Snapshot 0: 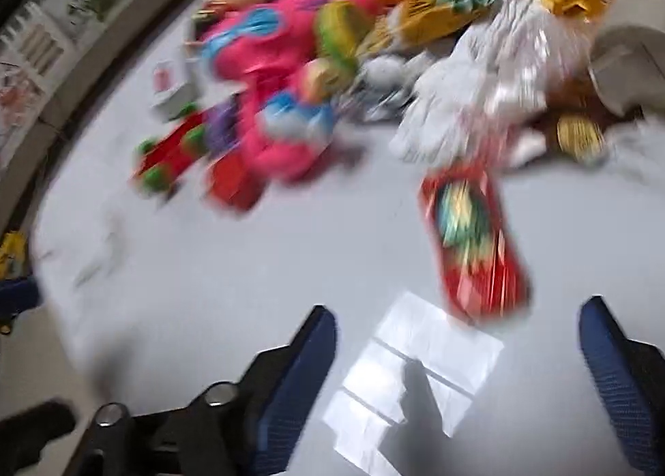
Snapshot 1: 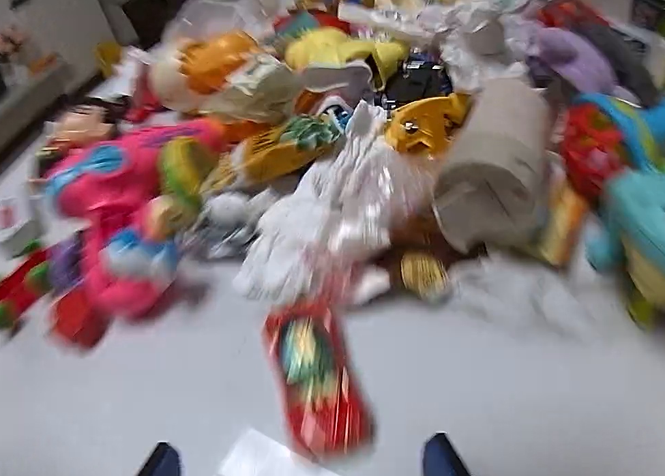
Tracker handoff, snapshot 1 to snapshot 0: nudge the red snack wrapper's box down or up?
Up.

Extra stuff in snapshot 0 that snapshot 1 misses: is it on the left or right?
Left.

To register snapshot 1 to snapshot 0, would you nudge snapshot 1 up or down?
Up.

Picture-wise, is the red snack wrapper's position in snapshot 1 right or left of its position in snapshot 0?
Left.

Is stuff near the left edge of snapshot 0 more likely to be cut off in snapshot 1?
Yes.

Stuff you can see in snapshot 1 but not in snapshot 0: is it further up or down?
Up.

